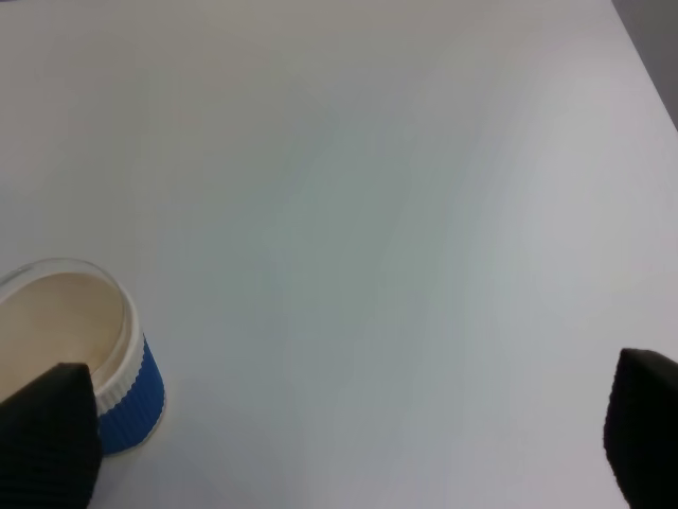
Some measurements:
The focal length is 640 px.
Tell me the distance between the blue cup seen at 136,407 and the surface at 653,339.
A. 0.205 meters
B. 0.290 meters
B. 0.290 meters
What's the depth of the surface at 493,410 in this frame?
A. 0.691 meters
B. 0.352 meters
B. 0.352 meters
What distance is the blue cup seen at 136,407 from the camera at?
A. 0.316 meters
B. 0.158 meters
A. 0.316 meters
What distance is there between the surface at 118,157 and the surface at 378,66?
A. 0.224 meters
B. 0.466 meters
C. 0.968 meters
A. 0.224 meters
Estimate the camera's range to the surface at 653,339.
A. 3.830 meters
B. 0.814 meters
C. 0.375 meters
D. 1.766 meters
C. 0.375 meters
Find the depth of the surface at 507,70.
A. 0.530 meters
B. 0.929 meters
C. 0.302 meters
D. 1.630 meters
A. 0.530 meters
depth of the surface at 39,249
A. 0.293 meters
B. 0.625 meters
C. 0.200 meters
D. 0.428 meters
D. 0.428 meters
